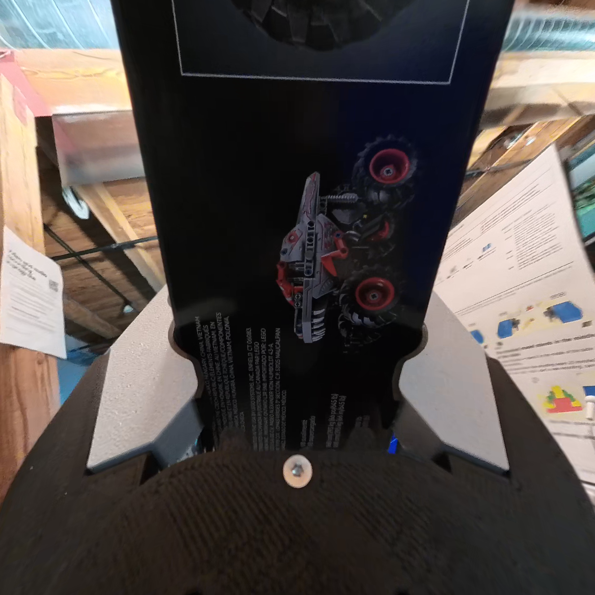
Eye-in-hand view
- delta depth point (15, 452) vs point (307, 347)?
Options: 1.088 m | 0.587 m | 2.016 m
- 0.587 m
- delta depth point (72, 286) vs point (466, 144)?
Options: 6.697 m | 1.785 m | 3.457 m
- 3.457 m
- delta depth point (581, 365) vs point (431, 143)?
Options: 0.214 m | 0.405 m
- 0.214 m
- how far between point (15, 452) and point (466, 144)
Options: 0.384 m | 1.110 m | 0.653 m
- 1.110 m
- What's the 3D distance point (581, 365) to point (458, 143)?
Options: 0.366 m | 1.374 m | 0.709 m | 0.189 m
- 0.366 m
